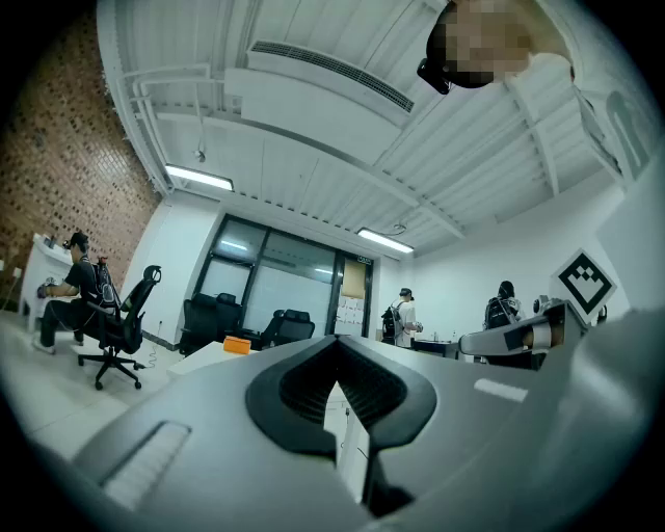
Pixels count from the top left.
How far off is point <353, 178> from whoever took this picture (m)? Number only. 2.05
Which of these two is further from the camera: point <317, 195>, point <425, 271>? point <425, 271>
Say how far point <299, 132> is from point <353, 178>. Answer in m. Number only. 1.03
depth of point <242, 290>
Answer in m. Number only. 2.55
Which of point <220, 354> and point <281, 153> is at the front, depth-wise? point <220, 354>
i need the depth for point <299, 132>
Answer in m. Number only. 1.22
